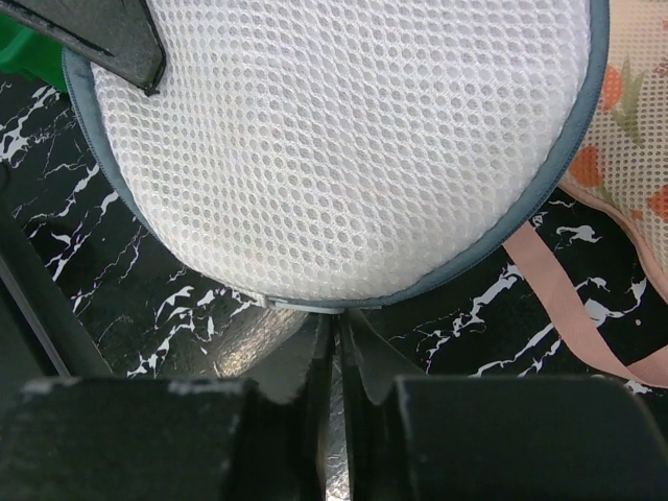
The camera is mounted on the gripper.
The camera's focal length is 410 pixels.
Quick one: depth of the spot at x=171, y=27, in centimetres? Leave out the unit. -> 12.9
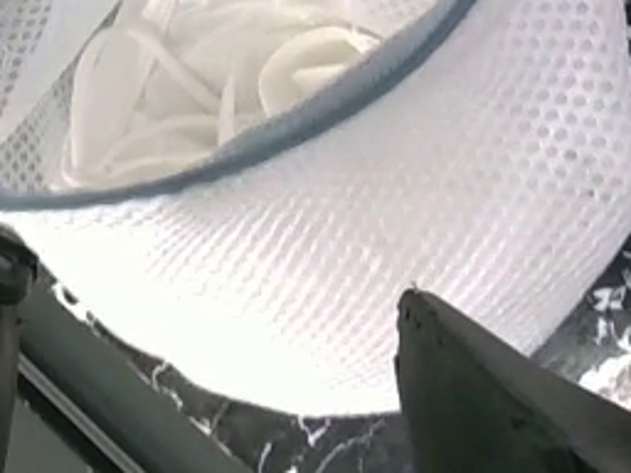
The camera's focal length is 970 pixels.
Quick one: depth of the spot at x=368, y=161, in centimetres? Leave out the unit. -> 19.3
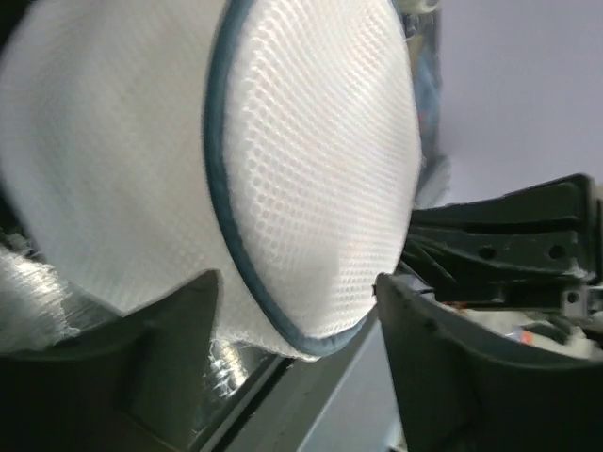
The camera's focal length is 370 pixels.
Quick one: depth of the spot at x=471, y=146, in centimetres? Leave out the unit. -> 75.6
